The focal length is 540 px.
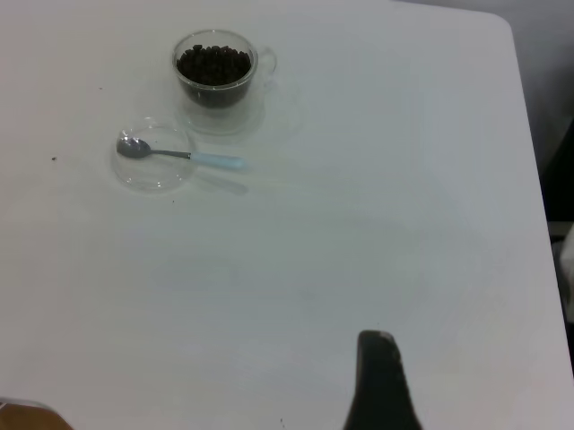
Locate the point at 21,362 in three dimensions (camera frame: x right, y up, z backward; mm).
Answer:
(-212, -117, -449)

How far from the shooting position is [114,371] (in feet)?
1.476

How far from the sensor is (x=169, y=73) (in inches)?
25.01

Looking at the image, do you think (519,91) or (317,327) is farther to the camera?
(519,91)

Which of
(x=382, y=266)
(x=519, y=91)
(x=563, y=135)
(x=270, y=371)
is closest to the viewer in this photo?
(x=270, y=371)

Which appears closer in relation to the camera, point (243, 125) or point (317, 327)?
point (317, 327)

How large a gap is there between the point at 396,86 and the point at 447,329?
0.300 meters

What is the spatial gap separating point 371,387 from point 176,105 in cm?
55.2

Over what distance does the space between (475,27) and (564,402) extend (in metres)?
0.473

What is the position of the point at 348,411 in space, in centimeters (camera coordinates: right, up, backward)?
(5.3, -15.5, -44.4)

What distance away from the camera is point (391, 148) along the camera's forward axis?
0.594 meters

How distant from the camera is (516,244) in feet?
1.764

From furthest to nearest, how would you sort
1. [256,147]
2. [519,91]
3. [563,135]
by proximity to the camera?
[563,135]
[519,91]
[256,147]

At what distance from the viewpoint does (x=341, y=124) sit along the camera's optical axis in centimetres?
60.9

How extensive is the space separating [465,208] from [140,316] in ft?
1.094

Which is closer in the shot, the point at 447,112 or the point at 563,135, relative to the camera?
the point at 447,112

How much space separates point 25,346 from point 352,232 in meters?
0.307

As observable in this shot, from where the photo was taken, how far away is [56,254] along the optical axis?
0.503 metres

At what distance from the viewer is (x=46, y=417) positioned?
42.6 cm

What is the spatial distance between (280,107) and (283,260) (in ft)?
0.636

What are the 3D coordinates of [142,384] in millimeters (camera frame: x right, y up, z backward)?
(-114, -134, -445)

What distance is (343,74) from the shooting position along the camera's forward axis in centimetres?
64.9

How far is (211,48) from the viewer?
0.573 m
